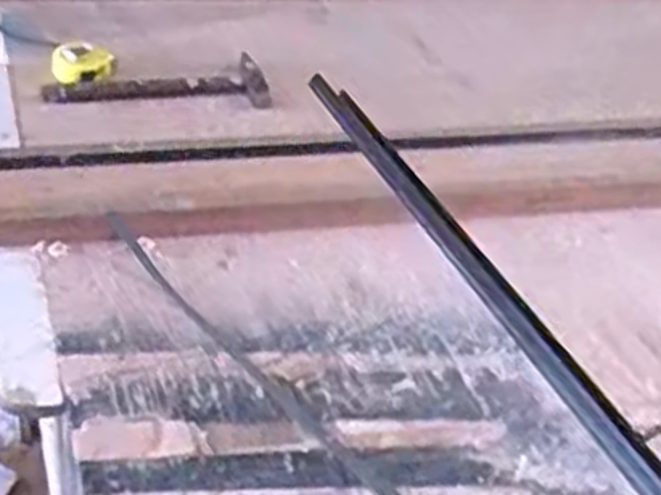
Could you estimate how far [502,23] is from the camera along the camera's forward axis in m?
1.620

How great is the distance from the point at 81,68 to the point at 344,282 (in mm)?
446

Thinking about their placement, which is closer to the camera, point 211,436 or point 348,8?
point 211,436

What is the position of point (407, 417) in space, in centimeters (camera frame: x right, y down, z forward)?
(6.6, 15.1, 97.8)

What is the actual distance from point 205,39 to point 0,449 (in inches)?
34.13

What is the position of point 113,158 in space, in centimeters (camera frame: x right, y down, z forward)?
(-23.9, -9.8, 113.7)

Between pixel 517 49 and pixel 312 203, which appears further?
pixel 517 49

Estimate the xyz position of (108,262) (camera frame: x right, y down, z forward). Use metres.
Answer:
(-0.222, 0.016, 1.036)

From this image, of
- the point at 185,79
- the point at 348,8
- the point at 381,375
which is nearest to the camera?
the point at 381,375

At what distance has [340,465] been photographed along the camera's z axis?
91.9 cm

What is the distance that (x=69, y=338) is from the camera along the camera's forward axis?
96.2 cm

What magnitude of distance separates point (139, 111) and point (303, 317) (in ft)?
1.235

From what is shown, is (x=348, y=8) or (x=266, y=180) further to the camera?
(x=348, y=8)

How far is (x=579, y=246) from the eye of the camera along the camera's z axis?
1.184 m

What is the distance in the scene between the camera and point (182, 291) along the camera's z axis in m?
1.027

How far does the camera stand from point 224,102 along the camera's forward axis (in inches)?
50.91

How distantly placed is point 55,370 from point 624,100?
93.3cm

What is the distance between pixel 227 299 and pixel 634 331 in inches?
15.74

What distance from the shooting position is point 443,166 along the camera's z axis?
1226 mm

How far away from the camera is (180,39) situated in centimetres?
135.5

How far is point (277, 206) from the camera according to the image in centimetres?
114.5

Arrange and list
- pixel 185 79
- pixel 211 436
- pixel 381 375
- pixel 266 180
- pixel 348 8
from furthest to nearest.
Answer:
pixel 348 8 > pixel 185 79 > pixel 266 180 > pixel 381 375 > pixel 211 436

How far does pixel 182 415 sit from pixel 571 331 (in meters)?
0.391
